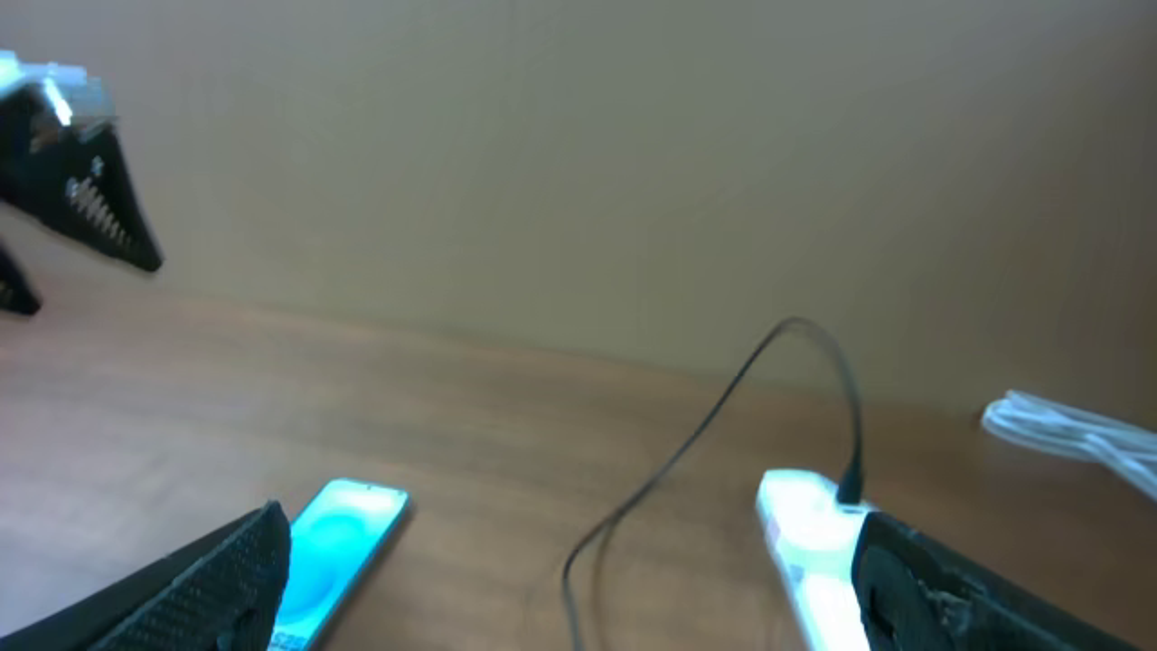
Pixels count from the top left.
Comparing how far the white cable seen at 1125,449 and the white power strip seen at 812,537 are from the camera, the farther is the white cable.
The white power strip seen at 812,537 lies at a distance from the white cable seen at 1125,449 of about 0.43 m.
